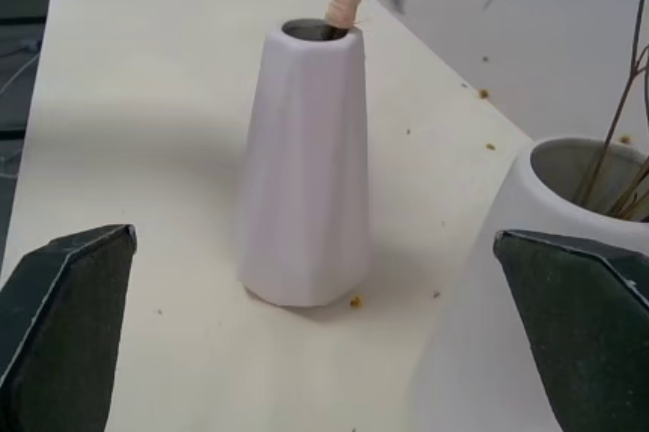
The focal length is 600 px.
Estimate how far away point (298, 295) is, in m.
0.30
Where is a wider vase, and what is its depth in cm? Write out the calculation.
Pixel: (304, 214)
Edge pixels: (304, 20), (304, 306)
Apparent size = 306 - 20 = 286 px
Physical size ≈ 14.1 cm
Distance from the camera = focal length × physical size / apparent size = 600 × 14.1 / 286 = 29.6 cm
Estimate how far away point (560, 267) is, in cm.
8.6
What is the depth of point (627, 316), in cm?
7.1
